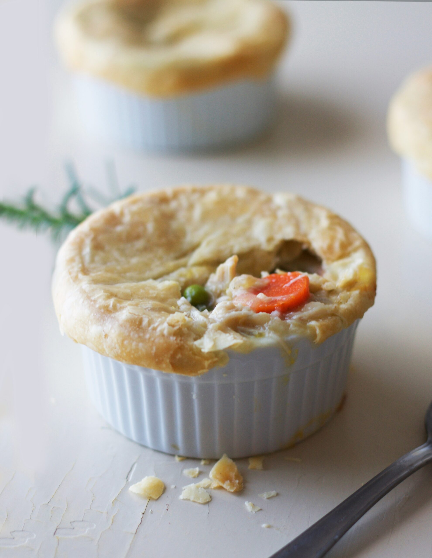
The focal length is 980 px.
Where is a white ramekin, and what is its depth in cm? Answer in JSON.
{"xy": [226, 400], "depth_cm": 32.9}
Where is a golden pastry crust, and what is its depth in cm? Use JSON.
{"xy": [191, 249], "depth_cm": 36.8}
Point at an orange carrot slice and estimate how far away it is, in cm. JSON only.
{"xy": [276, 293], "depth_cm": 33.4}
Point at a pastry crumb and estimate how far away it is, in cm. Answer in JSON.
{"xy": [227, 475], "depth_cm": 33.4}
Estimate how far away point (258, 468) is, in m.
0.340
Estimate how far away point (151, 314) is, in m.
0.323
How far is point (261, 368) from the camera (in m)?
0.322
